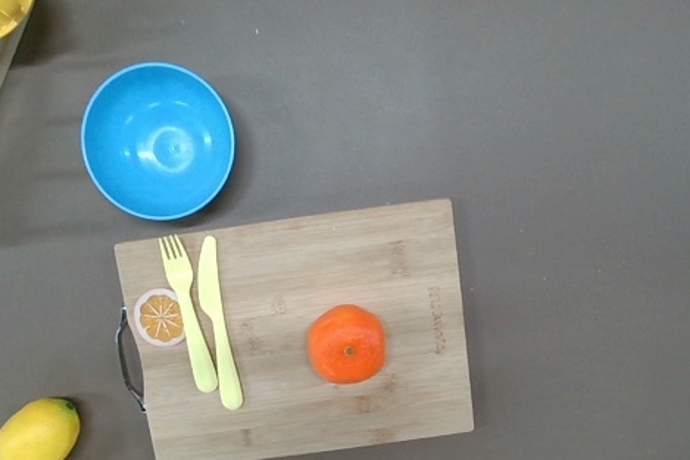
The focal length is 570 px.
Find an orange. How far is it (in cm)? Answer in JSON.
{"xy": [346, 335], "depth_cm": 50.4}
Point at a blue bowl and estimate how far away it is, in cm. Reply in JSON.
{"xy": [156, 135], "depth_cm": 53.2}
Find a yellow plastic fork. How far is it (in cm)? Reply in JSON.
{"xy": [178, 269], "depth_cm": 54.7}
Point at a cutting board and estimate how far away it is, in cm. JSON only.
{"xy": [384, 260], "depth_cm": 55.2}
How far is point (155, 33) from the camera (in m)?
0.533
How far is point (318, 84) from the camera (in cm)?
54.0
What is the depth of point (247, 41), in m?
0.534
